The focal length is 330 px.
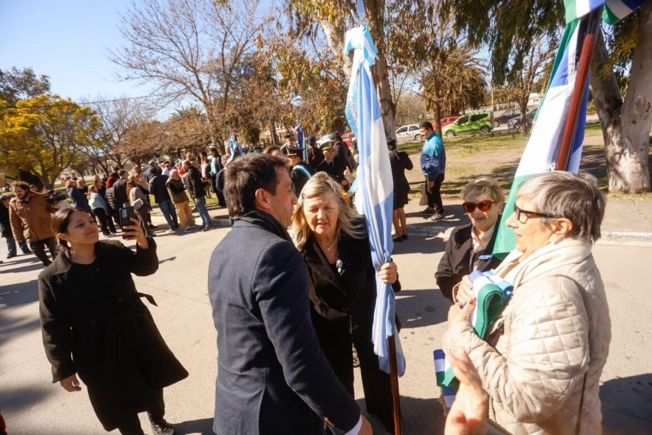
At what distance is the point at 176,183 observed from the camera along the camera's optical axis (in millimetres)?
8648

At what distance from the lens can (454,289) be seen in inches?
80.4

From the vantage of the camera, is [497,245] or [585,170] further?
[585,170]

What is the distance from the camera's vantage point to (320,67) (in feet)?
26.1

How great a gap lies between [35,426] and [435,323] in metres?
3.91

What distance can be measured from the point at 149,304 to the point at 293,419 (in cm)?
434

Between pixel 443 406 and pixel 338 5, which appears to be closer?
pixel 443 406

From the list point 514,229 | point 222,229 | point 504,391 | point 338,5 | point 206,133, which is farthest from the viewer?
point 206,133

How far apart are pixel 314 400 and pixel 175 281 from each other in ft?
17.1

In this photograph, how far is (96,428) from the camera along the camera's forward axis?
2836 mm

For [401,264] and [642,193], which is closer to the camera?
[401,264]

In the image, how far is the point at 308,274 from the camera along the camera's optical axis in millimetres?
2229

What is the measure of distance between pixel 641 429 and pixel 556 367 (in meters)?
1.93

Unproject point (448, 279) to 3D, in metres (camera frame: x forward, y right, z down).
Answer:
(2.58, 0.96, 0.48)

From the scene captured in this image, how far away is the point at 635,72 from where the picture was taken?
591cm

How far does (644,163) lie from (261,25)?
30.8 feet

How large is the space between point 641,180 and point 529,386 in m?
7.71

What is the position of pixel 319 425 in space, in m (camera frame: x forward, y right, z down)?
(1.56, -0.03, 0.99)

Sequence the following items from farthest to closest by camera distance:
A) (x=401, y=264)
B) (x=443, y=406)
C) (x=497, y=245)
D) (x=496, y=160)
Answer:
(x=496, y=160), (x=401, y=264), (x=497, y=245), (x=443, y=406)

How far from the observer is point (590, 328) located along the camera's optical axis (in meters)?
1.14

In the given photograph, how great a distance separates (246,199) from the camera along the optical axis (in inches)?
58.7

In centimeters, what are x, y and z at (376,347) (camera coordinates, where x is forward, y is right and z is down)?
(204, 32, 81)

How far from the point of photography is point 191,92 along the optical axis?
15.4 metres
